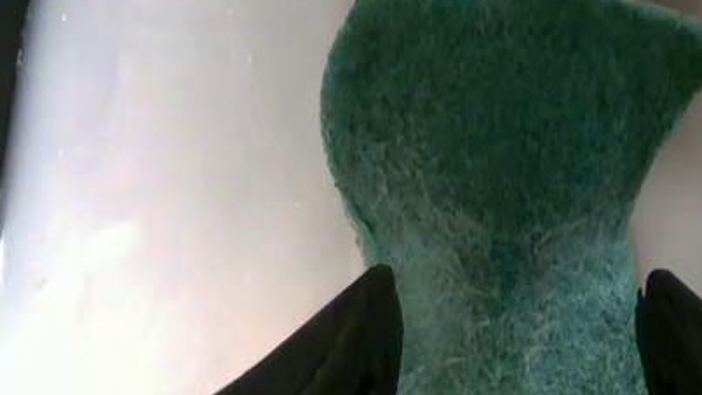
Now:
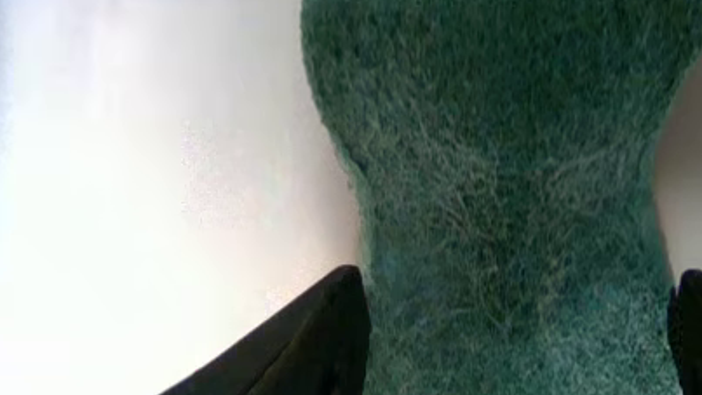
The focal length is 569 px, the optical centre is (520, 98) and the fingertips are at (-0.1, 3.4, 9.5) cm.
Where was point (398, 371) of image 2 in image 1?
out of view
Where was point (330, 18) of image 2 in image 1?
[346, 97]
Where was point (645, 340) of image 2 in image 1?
[621, 386]
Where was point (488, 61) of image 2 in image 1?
[486, 141]
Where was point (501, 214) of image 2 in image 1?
[494, 274]
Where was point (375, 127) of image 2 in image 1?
[383, 192]
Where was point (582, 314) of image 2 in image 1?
[564, 363]
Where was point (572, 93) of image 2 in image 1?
[557, 169]
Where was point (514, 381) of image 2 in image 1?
out of view
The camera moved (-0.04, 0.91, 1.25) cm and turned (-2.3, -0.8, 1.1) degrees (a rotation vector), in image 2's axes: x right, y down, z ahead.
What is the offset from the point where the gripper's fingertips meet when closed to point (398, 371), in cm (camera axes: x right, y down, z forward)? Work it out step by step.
In image 1: out of view, so can't triangulate
Depth by eye: about 9.5 cm
Right of the camera = (x - centre x) * depth / focal length = (398 - 520) * 9.5 / 569 = -2.0 cm
Down from the camera = (y - centre y) * depth / focal length = (371 - 98) * 9.5 / 569 = 4.6 cm
Offset = (right, down, depth) - fingertips = (-2.0, 4.6, 9.5) - (-0.1, 3.4, 9.5) = (-1.9, 1.2, 0.0) cm
Is that point where the fingertips would close? maybe
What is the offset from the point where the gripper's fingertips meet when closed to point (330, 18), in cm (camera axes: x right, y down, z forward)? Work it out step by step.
In image 1: (346, 97)
Lens distortion: small
Corrected for the turn = (346, 97) rotated by (2.3, 0.8, -1.1) degrees = (354, 77)
Shift in y = 77 - 18 = 59 px
Pixels from centre = 77 - 98 = -21 px
Depth = (focal length * move down - pixels from centre * move ahead) / shift = (569 * 0.91 - (-21) * 1.25) / 59 = (517.79 - (-26.25)) / 59 = 544.04 / 59 = 9.2 cm
Right of the camera = (x - centre x) * depth / focal length = (330 - 520) * 9.2 / 569 = -3.1 cm
Down from the camera = (y - centre y) * depth / focal length = (18 - 98) * 9.2 / 569 = -1.3 cm
Offset = (right, down, depth) - fingertips = (-3.1, -1.3, 9.2) - (-0.1, 3.4, 9.5) = (-3.0, -4.7, -0.3) cm
Is that point where the fingertips would close? no
